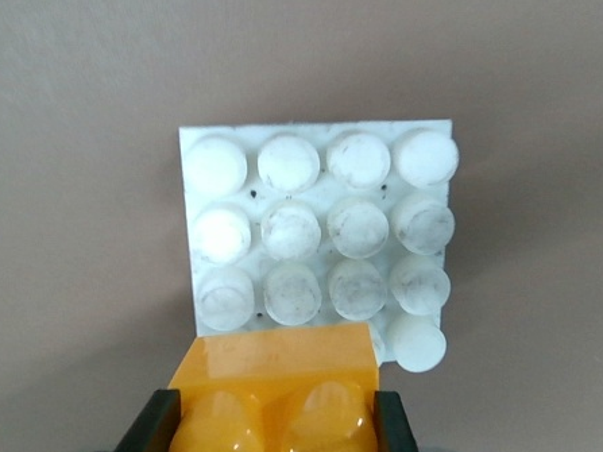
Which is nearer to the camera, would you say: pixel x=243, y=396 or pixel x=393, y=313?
pixel x=243, y=396

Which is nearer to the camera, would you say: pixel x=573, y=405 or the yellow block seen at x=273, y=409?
yellow block seen at x=273, y=409

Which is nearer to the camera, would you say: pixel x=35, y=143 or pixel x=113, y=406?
pixel x=35, y=143

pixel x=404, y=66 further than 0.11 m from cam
yes

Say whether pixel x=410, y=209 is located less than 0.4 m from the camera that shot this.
yes

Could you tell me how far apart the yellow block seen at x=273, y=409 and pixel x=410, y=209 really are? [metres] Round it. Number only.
0.13

